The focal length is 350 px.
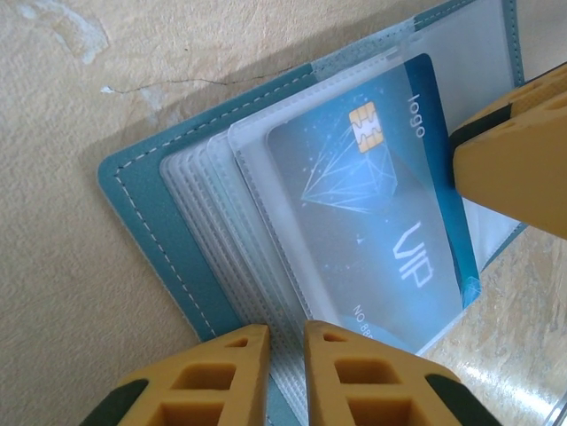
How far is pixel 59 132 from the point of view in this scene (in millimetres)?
71

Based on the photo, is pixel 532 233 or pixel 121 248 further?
pixel 532 233

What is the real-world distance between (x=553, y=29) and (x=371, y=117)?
0.15 metres

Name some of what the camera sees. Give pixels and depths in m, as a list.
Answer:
- blue credit card [372,222]: 0.097 m

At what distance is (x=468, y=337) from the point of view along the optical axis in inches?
6.13

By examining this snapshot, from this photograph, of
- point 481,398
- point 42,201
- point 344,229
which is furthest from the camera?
point 481,398

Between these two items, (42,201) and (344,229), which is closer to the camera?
(42,201)

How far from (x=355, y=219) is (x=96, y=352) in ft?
0.23

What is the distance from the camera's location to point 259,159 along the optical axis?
3.11 inches

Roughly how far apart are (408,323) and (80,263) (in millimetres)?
94

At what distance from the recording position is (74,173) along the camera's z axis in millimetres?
73

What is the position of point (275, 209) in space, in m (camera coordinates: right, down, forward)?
(-0.001, 0.000, 0.083)

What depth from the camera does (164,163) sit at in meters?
0.08

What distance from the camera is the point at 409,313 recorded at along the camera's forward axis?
108 mm

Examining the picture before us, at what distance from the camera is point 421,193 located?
0.10 metres

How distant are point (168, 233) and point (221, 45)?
4.9 centimetres

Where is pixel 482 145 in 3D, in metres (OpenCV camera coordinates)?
(0.055, -0.018, 0.094)

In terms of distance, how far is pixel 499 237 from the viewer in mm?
142
